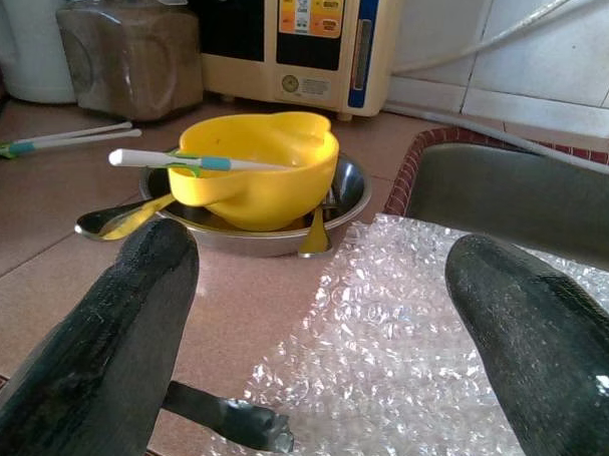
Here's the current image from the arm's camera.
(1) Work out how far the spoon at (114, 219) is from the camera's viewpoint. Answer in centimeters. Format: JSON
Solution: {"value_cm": 20.2}
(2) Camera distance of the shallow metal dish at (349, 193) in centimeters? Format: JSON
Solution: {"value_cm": 29.0}
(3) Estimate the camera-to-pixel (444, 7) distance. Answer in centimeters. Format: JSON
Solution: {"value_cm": 50.8}
